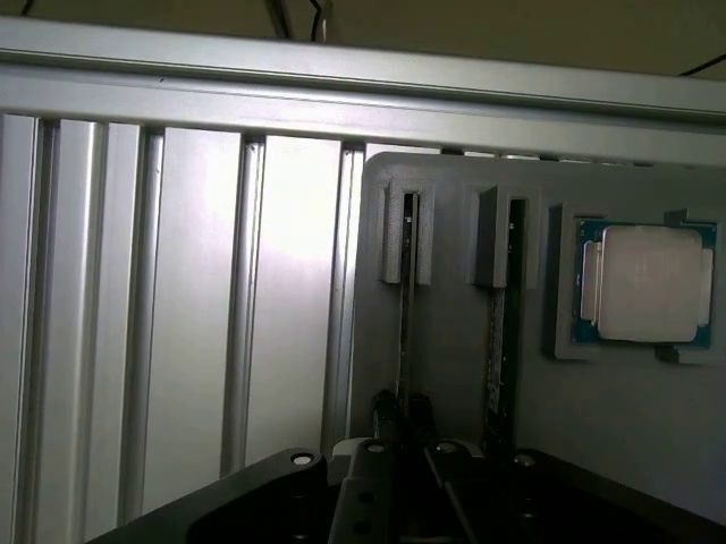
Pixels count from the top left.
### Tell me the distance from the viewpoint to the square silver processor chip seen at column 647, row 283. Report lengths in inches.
6.2

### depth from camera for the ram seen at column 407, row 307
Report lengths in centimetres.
15.7

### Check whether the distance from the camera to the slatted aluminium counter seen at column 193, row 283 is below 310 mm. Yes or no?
Yes.

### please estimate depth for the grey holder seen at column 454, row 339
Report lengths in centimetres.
16.8

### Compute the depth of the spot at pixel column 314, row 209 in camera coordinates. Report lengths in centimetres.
17.7

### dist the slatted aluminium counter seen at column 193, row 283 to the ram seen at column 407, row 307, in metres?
0.085

